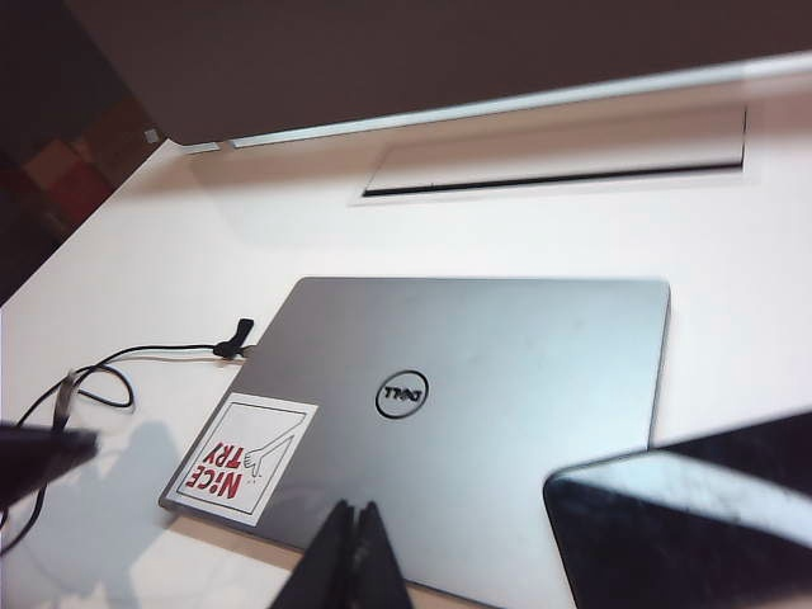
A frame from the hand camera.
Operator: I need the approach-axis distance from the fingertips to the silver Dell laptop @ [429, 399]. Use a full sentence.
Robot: Moving straight along its axis, the tool tip reaches the level of the silver Dell laptop @ [429, 399] after 23.9 centimetres.
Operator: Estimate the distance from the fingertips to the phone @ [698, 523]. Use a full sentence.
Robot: From the fingertips, the distance to the phone @ [698, 523] comes to 24.7 centimetres.
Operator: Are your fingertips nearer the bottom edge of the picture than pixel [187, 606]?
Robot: No.
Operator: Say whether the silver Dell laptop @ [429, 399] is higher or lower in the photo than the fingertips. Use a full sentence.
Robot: In the photo, the silver Dell laptop @ [429, 399] appears higher than the fingertips.
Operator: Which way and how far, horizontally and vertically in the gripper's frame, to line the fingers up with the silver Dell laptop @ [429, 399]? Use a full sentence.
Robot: To center the silver Dell laptop @ [429, 399] on the tool axis, the gripper moves 1.5 centimetres right and 18.0 centimetres down.
